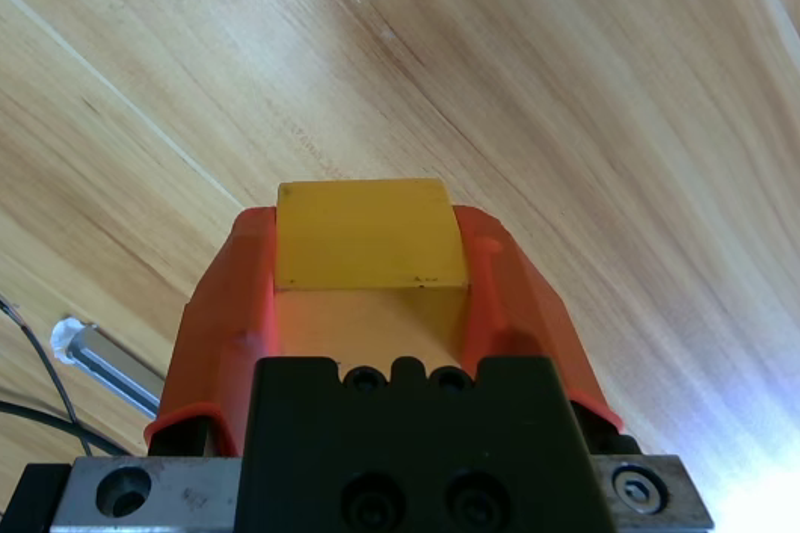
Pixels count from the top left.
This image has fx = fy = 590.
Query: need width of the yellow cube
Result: I'd estimate 4.0 centimeters.
